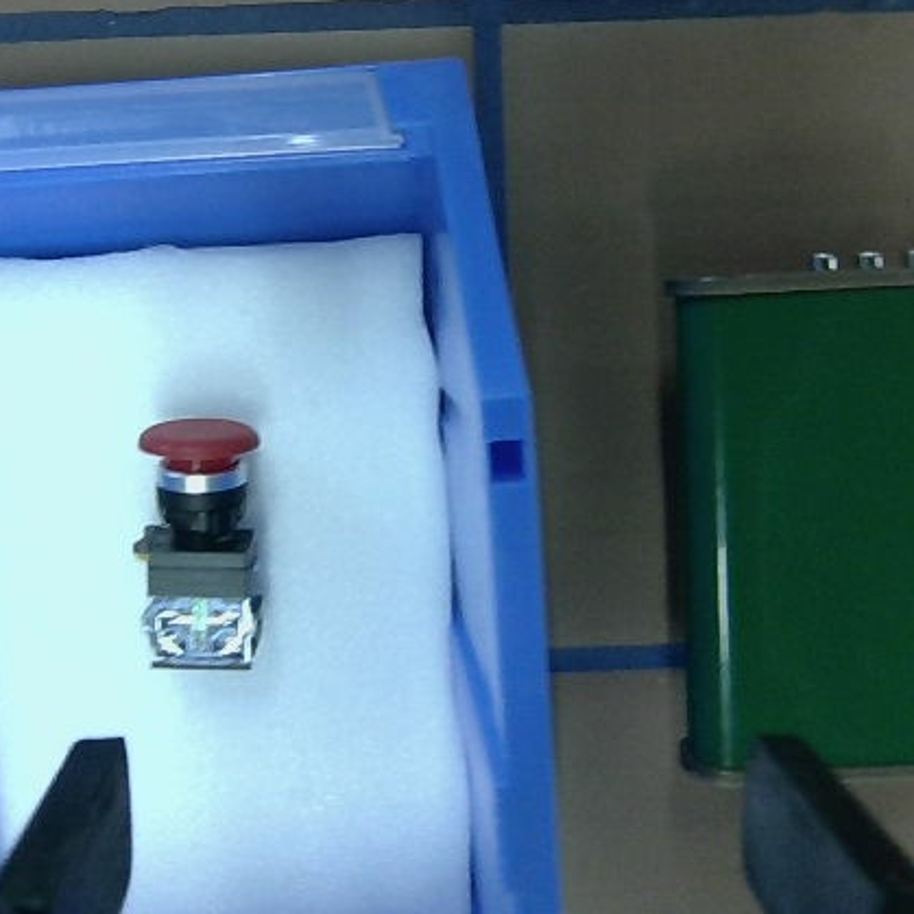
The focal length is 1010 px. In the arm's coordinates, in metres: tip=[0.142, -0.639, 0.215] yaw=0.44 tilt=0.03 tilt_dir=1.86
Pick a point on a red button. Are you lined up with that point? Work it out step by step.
Red button: pixel (195, 446)
Spot straight below the gripper: (406, 518)
Gap right in the image ~ -0.066 m
Gap up in the image ~ 0.031 m
Image right, in the arm's axes = (cos(yaw), sin(yaw)) = (cos(0.44), sin(0.44)) = (0.905, 0.426)
Image up, in the arm's axes = (-sin(yaw), cos(yaw)) = (-0.426, 0.905)
Move = gap right * image right + gap up * image up = -0.066 * (0.905, 0.426) + 0.031 * (-0.426, 0.905) = (-0.073, 0.000) m
Goal = tip + move = (0.142, -0.639) + (-0.073, 0.000) = (0.069, -0.639) m
Distance to move = sqrt((-0.073)**2 + 0.000**2) = 0.073 m
Lined up (within 0.02 m)? 0.073 >= 0.02, so no
